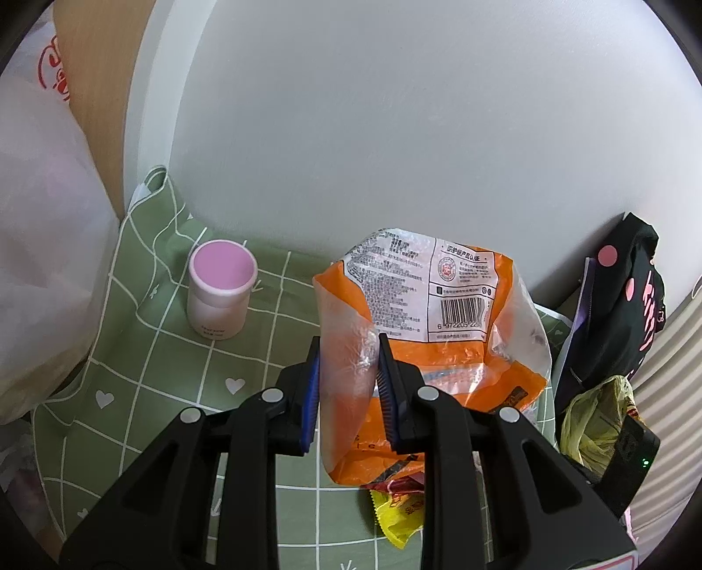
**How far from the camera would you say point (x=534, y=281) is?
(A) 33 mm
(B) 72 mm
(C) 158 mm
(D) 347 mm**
D

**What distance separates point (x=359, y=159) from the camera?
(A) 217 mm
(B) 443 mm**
A

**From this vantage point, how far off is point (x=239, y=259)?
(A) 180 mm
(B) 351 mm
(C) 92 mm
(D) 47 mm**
A

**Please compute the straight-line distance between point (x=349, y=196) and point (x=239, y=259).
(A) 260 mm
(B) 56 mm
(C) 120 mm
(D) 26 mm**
C

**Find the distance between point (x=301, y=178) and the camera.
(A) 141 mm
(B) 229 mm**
B

